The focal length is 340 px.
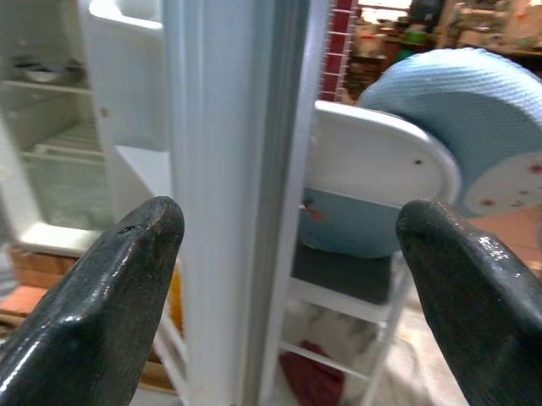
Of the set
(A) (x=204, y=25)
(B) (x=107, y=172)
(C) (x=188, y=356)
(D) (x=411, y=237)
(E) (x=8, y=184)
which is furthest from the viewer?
(E) (x=8, y=184)

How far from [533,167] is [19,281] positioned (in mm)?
1264

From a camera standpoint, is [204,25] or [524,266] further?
[204,25]

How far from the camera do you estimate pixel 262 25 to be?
24.8 cm

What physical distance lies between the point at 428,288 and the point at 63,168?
990 millimetres

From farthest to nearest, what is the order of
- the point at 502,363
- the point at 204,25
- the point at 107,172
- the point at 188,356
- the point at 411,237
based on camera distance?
the point at 107,172 > the point at 188,356 > the point at 204,25 > the point at 411,237 > the point at 502,363

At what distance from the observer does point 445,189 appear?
48.0cm

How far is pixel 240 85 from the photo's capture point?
26.9cm

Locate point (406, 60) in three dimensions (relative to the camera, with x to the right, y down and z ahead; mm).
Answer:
(179, -182, 438)

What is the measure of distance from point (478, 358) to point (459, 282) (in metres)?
0.015

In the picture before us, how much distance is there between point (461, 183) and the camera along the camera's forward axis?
47.6 cm

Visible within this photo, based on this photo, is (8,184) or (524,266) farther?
(8,184)

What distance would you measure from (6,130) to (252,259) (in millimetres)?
835

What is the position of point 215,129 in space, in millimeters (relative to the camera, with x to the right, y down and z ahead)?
(-45, -58, 281)

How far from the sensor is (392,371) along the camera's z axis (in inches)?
36.66

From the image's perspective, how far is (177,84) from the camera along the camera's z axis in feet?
0.836

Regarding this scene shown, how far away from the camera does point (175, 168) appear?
29.4 cm

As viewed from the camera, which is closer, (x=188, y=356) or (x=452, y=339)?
(x=452, y=339)

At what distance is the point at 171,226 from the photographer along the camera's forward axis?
9.1cm

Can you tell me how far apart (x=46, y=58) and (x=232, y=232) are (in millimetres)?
900

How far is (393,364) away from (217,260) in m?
0.823

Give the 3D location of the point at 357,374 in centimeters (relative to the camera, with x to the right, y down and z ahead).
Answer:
(19.3, 38.2, 73.8)

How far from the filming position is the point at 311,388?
2.847 ft
